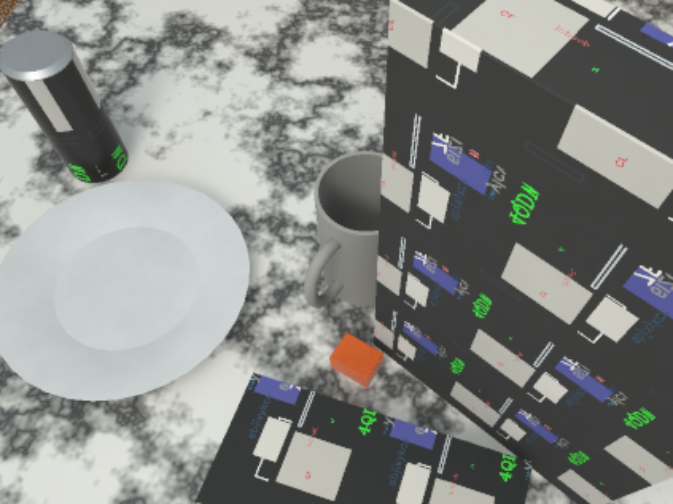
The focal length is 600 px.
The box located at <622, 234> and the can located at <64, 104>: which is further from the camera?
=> The can
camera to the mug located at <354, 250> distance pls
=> About 43.4 cm
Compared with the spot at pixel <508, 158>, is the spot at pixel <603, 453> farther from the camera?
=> Yes
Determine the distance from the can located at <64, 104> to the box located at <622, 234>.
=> About 44.2 cm
